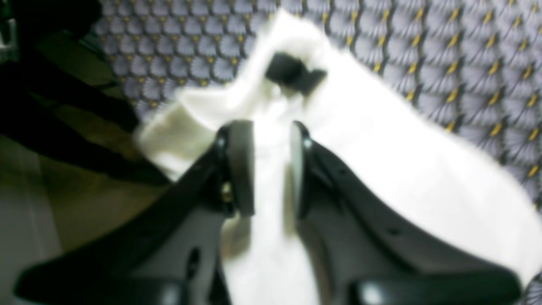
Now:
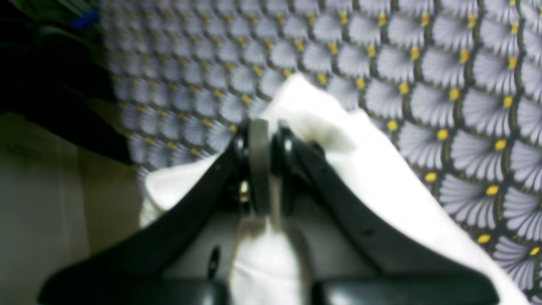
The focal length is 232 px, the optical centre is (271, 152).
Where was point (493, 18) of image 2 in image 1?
out of view
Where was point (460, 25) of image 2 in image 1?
out of view
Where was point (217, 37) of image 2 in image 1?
out of view
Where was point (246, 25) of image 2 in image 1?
out of view
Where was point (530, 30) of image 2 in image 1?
out of view
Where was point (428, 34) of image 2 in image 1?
out of view
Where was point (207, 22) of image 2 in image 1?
out of view
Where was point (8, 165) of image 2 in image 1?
out of view
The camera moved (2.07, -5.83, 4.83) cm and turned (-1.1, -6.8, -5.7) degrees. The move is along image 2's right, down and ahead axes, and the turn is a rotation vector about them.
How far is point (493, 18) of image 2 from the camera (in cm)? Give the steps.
Same point in image 1: out of view, so can't triangulate
Depth ≈ 13.7 cm
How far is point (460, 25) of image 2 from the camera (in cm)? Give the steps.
Same point in image 1: out of view, so can't triangulate
Depth ≈ 14.3 cm
